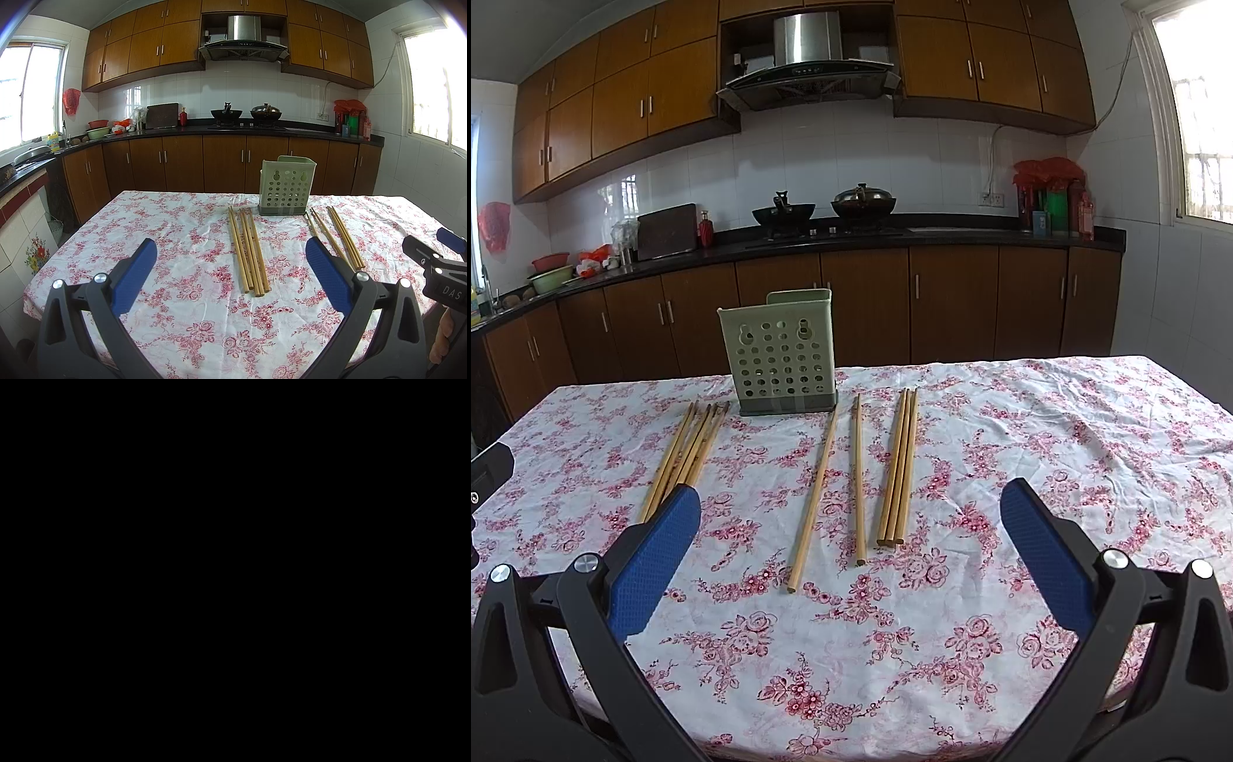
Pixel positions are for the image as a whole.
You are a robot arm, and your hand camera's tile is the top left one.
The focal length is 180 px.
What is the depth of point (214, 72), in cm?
170.9
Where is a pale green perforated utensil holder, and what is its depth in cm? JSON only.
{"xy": [287, 187], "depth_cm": 41.1}
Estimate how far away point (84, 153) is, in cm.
122.1
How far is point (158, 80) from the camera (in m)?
1.74
